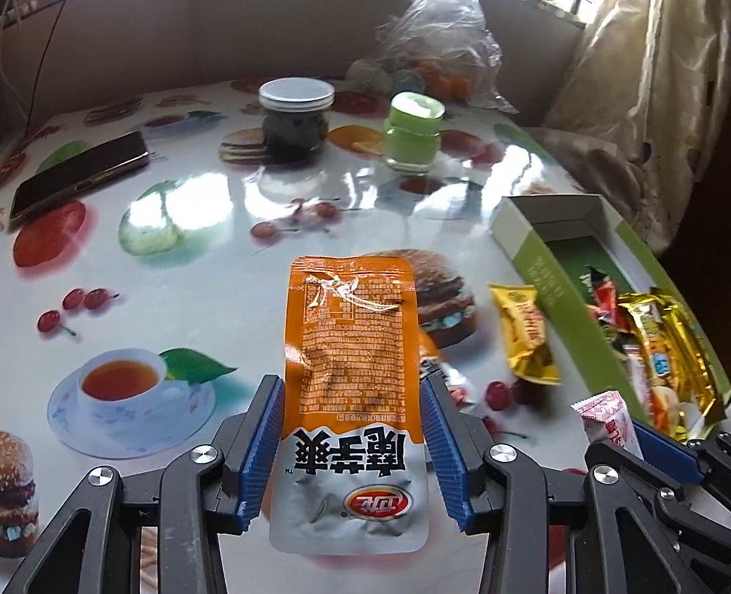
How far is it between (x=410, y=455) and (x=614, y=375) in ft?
0.521

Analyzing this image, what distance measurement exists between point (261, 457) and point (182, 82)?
561mm

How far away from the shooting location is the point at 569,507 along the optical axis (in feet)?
0.206

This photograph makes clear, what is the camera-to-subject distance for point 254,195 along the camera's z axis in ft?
0.897

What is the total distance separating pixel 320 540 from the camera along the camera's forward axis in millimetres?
98

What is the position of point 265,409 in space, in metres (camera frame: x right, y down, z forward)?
(-0.029, 0.033, 0.098)

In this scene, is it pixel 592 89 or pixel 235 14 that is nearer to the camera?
pixel 235 14

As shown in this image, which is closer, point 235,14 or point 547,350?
point 547,350

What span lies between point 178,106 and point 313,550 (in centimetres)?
48.3

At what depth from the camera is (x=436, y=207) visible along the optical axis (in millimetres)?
298

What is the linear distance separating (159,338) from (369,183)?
0.212 meters

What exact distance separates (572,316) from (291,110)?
10.98 inches

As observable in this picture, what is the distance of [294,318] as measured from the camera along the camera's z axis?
0.138 metres

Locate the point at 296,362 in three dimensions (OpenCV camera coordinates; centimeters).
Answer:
(-2.5, 2.4, 12.9)

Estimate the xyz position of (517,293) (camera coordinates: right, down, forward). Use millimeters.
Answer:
(106, -2, 236)

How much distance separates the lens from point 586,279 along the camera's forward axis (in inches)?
10.69

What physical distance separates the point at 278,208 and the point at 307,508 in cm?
22.1

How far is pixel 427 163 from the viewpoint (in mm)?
323

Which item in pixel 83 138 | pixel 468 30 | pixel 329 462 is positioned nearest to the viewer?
pixel 329 462

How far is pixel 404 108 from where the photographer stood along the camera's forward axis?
0.285 metres

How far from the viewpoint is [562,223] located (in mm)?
306

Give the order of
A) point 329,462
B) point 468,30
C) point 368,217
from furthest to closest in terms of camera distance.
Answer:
point 468,30 > point 368,217 > point 329,462

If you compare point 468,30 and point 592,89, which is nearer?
point 468,30
